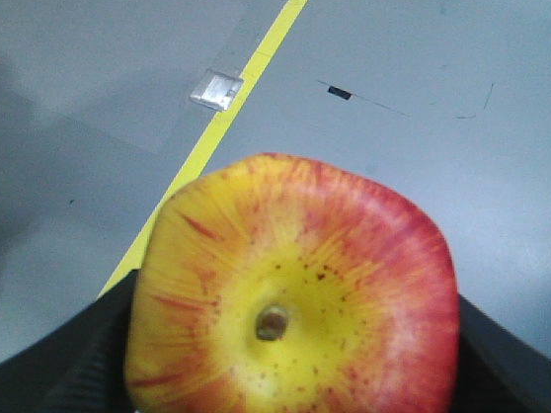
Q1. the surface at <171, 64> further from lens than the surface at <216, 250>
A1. yep

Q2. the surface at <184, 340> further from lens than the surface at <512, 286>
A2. nope

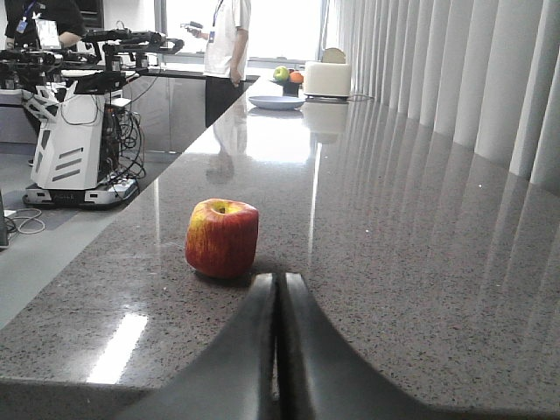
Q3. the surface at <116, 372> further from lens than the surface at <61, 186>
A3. nope

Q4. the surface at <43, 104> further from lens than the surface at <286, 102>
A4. yep

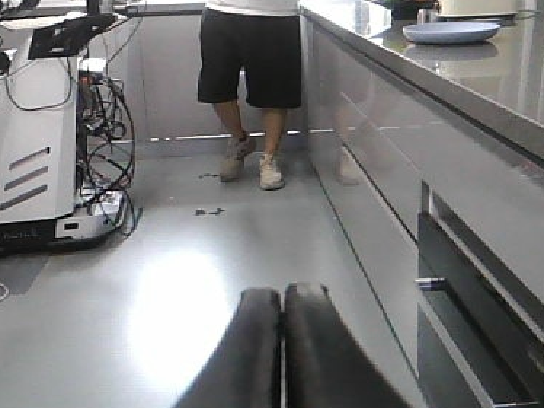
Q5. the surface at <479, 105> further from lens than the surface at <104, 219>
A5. nope

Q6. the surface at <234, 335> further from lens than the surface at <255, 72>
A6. nope

